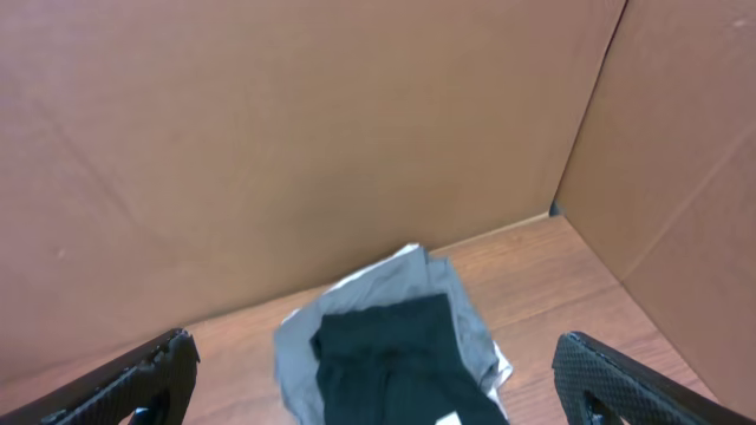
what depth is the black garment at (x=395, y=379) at 470mm
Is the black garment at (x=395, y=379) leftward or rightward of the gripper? Right
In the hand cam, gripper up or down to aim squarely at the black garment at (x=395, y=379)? Down
